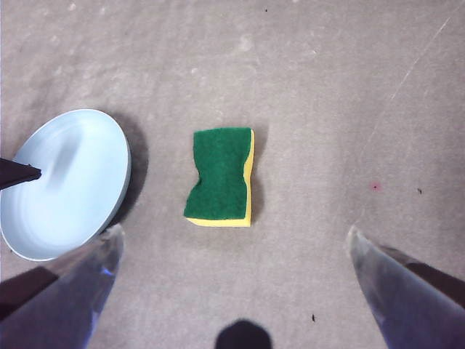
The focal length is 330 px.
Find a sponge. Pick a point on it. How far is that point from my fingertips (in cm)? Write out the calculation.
Where the fingertips would meet: at (237, 236), depth ≈ 13.4 cm
Sponge: at (220, 177), depth ≈ 33.3 cm
Ahead = object depth - fingertip depth = 33.3 - 13.4 = 19.9 cm
Right of the fingertips ≈ -1.8 cm
Down from the fingertips ≈ -2.2 cm
Total distance = √(ahead² + right² + down²) = √(19.9² + (-1.8)² + (-2.2)²) = 20.1 cm
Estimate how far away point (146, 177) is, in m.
0.41
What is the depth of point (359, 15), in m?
0.39
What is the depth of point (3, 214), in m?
0.43
